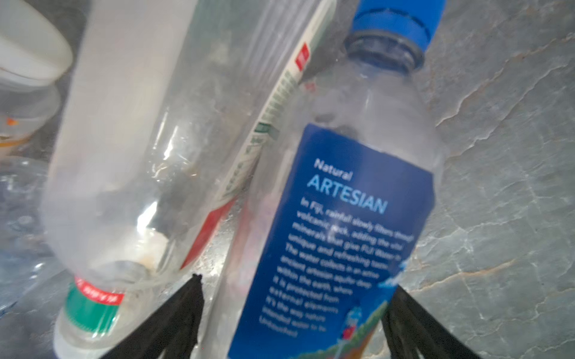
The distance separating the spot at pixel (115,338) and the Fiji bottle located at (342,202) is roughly 13.7cm.
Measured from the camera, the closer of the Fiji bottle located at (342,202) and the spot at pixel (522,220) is the Fiji bottle located at (342,202).
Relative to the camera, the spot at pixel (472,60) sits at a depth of 10.8cm.
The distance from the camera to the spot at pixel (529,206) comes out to 11.9cm.
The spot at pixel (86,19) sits 11.6cm from the camera.
